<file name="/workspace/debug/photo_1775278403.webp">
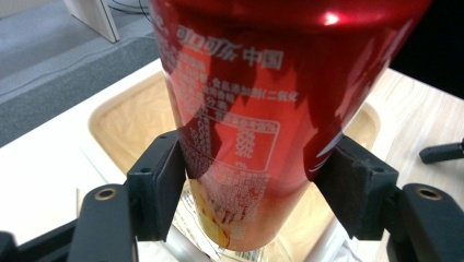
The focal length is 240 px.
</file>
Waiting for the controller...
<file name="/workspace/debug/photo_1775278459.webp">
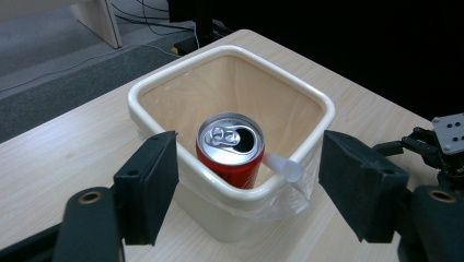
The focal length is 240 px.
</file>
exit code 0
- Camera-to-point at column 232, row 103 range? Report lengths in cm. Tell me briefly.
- About 34.0 cm from the camera.
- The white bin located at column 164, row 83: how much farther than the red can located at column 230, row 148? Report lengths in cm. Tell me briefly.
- 5.9 cm, approximately.
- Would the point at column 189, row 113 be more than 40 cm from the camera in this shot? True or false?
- false
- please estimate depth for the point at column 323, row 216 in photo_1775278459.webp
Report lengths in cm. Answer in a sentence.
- It's 31.7 cm away.
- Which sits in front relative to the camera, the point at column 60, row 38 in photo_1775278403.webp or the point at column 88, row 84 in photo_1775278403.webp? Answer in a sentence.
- The point at column 88, row 84 in photo_1775278403.webp is in front.
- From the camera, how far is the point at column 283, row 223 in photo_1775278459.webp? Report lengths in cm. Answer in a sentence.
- The point at column 283, row 223 in photo_1775278459.webp sits about 30.6 cm away.
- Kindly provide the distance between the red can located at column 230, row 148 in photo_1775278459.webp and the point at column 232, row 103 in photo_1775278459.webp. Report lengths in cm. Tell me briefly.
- 16.4 cm
